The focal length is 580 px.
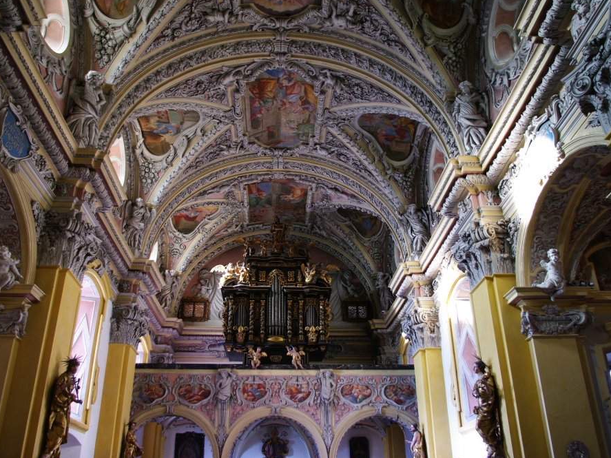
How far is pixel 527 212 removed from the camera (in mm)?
9451

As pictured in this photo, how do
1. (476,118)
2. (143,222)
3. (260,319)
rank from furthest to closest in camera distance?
(260,319), (143,222), (476,118)

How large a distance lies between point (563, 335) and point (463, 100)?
467cm

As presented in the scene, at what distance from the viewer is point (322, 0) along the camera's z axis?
38.7ft

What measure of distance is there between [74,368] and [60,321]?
779 mm

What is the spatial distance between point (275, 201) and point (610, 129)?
1413 centimetres

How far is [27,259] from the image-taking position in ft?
30.7

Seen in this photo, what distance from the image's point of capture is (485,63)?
36.7 feet

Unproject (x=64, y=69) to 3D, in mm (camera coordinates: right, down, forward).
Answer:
(-4261, -2824, 10218)

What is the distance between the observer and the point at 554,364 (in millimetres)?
9009

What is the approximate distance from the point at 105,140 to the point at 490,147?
23.6 feet

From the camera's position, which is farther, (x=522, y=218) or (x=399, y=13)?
(x=399, y=13)

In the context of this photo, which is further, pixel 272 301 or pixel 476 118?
pixel 272 301

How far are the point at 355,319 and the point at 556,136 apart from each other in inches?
530

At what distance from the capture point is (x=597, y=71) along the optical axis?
661 cm

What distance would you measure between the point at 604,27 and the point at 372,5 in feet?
19.0

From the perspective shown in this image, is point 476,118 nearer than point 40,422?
No

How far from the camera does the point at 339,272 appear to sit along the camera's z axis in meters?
21.8

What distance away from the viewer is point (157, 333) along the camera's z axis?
61.5 ft

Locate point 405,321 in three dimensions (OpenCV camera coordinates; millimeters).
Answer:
(2738, 2552, 16084)

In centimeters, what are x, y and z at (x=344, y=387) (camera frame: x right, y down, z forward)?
(103, 423, 1562)

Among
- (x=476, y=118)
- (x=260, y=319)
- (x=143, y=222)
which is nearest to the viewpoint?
(x=476, y=118)

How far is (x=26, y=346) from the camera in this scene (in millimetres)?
8964
